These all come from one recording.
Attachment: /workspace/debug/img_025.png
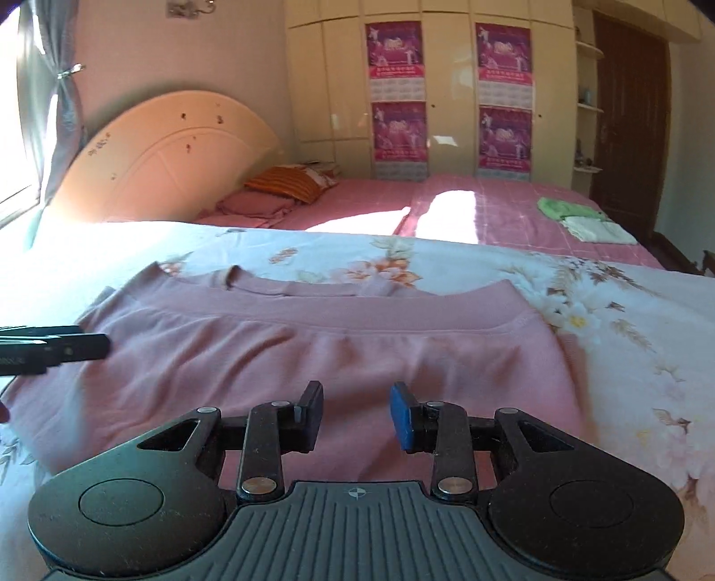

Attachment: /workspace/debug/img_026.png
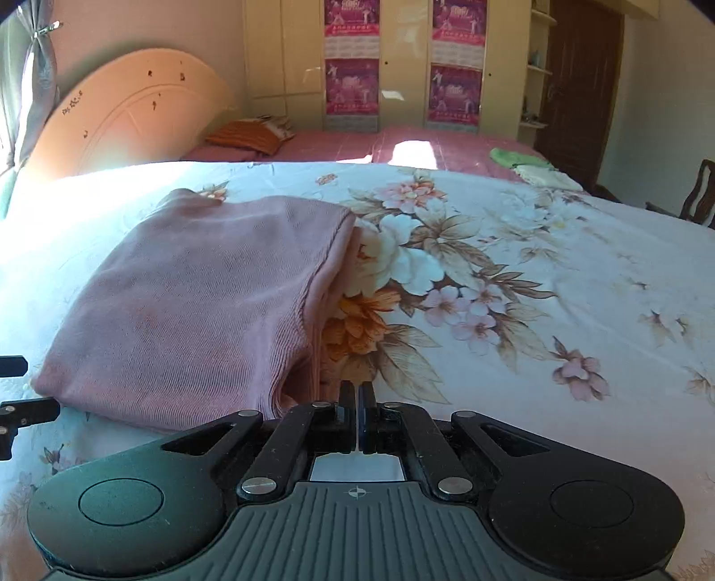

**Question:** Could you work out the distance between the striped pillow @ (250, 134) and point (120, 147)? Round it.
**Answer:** roughly 73 cm

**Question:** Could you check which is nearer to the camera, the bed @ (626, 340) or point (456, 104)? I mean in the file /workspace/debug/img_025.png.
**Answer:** the bed @ (626, 340)

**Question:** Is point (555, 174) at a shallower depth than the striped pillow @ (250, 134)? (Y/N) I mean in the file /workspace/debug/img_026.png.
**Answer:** Y

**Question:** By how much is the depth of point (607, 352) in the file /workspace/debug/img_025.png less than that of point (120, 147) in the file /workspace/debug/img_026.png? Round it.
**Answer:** 74 cm

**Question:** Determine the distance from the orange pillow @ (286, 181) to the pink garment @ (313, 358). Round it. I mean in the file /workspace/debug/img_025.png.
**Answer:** roughly 158 cm

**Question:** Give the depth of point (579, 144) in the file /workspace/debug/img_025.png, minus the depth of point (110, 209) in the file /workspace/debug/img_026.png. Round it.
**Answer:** 159 cm

